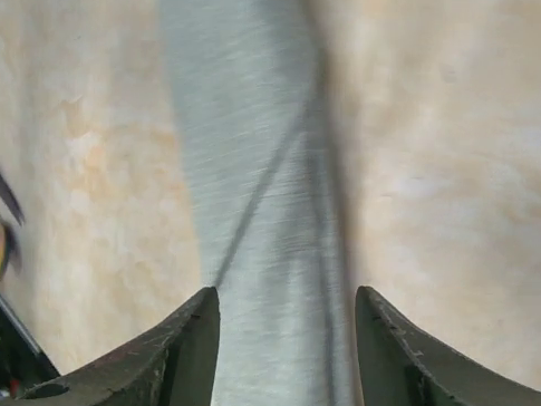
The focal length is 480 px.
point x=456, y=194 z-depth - 177mm.
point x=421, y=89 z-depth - 182mm.
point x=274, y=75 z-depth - 198mm.
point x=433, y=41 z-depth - 177mm.
